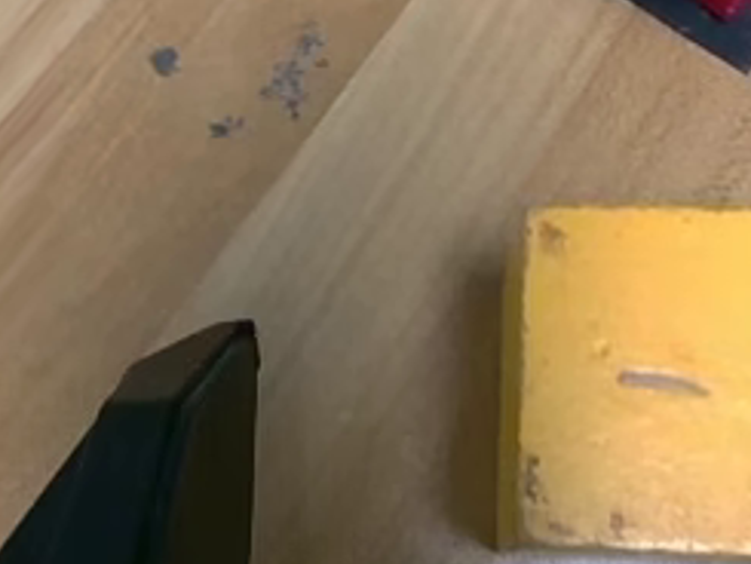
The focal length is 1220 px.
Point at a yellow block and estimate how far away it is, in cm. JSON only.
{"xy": [691, 347], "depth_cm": 13.7}
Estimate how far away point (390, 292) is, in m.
0.174
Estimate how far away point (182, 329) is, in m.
0.170
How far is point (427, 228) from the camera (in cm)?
17.7
